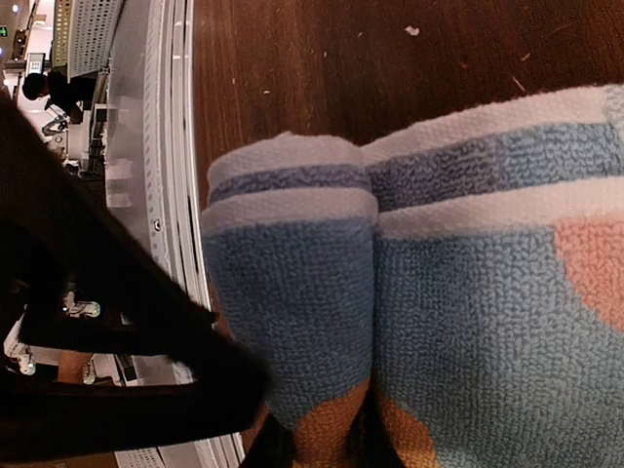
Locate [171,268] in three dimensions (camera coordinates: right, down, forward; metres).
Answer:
(-0.116, 0.029, 0.245)

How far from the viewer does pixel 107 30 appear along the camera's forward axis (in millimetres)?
523

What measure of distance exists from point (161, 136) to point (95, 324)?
0.186m

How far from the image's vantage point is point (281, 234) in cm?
6.5

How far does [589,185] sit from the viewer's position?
0.048 m

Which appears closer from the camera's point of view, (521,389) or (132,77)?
(521,389)

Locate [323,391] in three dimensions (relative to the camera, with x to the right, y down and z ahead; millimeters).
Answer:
(1, 37, 70)

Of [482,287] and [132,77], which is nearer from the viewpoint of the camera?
[482,287]

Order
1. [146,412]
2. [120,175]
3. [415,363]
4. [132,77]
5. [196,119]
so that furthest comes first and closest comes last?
1. [120,175]
2. [132,77]
3. [196,119]
4. [415,363]
5. [146,412]

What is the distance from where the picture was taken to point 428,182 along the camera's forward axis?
72 millimetres

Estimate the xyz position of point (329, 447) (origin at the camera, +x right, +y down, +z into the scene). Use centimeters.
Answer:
(0.3, 5.6, 7.3)

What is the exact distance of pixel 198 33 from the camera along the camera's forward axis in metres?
0.185

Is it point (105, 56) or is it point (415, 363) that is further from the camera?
point (105, 56)

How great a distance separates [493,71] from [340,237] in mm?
53

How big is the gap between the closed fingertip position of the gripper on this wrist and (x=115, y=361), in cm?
88.6

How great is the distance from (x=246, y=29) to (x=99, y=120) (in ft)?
2.031

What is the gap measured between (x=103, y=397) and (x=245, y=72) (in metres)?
0.142

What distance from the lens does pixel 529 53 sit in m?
0.055

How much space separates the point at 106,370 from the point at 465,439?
0.974 meters

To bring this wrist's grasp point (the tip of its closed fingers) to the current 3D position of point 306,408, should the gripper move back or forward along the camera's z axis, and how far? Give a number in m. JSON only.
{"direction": "back", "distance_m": 0.022}

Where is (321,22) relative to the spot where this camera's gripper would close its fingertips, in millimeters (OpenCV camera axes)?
(0, -129, 10)

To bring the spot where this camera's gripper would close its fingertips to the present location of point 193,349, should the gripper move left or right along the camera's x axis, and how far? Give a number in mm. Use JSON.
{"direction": "left", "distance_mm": 25}

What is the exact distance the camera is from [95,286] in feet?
0.145

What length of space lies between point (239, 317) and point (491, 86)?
0.078 meters

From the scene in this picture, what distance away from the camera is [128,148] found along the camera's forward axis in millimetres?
363

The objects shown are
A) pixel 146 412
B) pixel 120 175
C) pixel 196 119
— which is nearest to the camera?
pixel 146 412

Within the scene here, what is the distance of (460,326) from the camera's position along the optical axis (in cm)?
6.5
